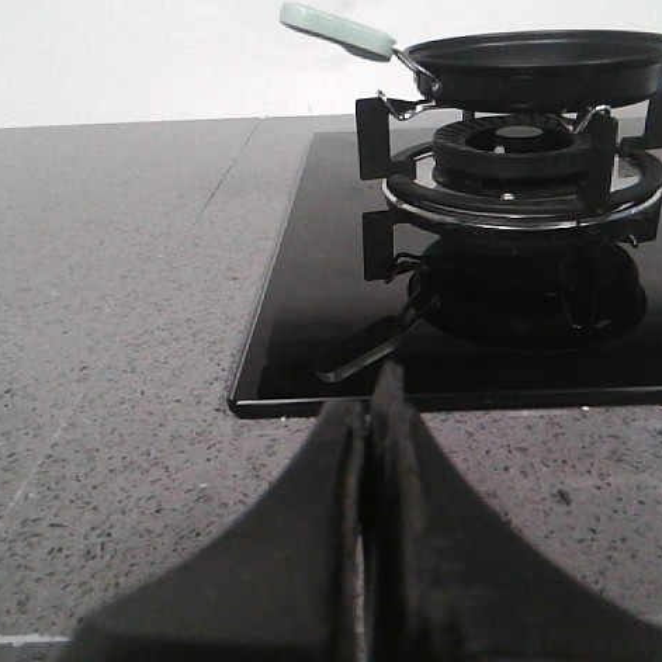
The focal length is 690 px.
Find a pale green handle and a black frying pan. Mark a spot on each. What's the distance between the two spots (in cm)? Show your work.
Pale green handle: at (367, 42), depth ≈ 37.5 cm
Black frying pan: at (564, 78), depth ≈ 35.2 cm
Gap in the image plane ≈ 10.4 cm
Depth gap = 37.5 − 35.2 = 2.3 cm
Distance = √(gap in the image plane² + depth gap²) = √(10.4² + 2.3²) = 10.7 cm
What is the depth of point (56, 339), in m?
0.307
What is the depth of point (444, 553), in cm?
7.1
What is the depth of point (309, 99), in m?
0.705
